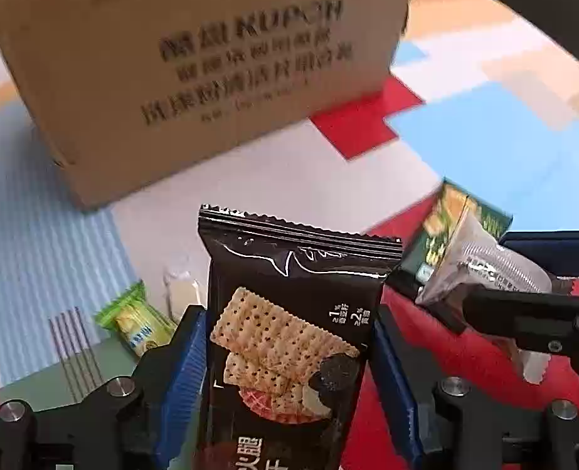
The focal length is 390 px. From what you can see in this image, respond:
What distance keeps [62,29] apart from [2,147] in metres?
0.185

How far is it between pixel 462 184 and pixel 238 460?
210 millimetres

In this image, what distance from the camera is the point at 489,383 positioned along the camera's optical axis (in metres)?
0.169

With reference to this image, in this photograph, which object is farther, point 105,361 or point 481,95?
point 481,95

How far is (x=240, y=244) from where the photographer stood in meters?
0.114

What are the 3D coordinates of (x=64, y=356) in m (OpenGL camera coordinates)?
(-0.114, -0.064, -0.167)

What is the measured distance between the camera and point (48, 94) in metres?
0.135

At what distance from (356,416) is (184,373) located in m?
0.102

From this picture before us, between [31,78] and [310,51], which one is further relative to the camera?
[310,51]

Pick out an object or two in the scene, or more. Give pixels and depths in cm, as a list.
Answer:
- black cracker packet (285, 355): 11.2 cm
- small white packet (182, 286): 18.4 cm
- small green-yellow candy (135, 323): 16.4 cm
- patterned tablecloth (41, 217): 20.8 cm
- open cardboard box (204, 41): 16.1 cm

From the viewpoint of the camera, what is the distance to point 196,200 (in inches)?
8.61

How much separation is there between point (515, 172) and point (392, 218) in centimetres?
11.5

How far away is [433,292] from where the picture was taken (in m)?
0.135

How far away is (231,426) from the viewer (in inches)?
4.55

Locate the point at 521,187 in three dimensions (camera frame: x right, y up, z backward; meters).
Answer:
(0.166, 0.032, -0.239)

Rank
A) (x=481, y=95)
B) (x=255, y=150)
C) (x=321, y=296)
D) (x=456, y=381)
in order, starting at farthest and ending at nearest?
(x=481, y=95) > (x=255, y=150) > (x=321, y=296) > (x=456, y=381)

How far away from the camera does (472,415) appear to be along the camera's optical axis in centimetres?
6.8

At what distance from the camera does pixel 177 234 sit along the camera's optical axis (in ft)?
0.679
